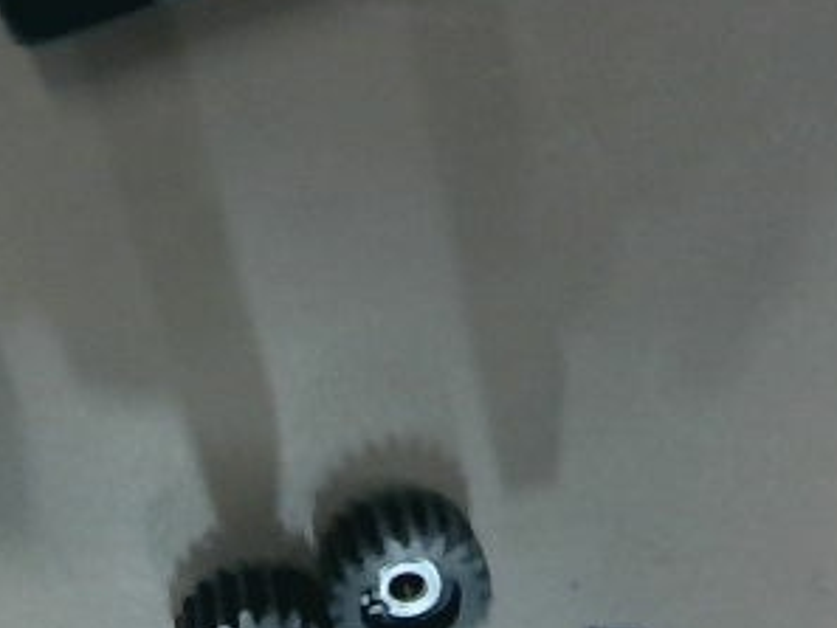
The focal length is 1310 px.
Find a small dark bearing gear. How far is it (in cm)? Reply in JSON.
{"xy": [404, 561], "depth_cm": 16.8}
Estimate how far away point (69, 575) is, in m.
0.17
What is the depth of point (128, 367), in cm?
15.8
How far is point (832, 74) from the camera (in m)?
0.16
